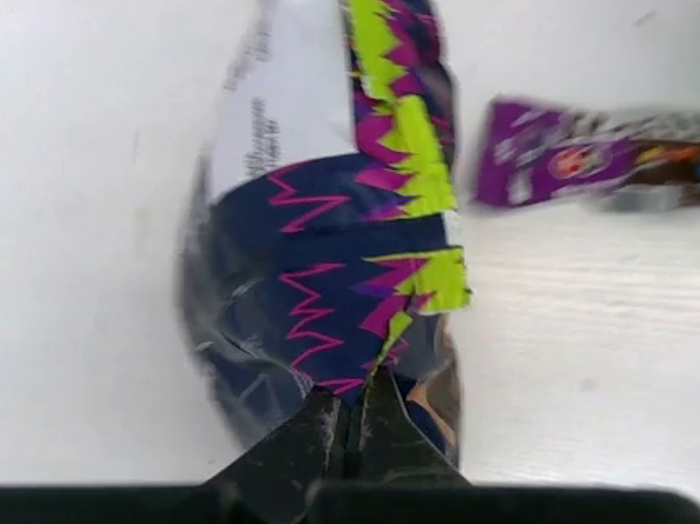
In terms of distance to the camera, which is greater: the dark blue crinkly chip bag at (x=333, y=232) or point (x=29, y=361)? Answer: point (x=29, y=361)
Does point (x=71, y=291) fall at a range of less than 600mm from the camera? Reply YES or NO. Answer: YES
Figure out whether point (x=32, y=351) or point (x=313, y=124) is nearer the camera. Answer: point (x=313, y=124)
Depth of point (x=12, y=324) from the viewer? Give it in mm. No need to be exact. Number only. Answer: 355
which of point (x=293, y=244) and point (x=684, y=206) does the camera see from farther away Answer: point (x=684, y=206)
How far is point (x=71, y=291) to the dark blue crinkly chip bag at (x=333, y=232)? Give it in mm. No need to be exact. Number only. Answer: 264
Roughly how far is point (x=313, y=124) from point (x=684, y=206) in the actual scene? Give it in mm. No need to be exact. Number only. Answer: 223
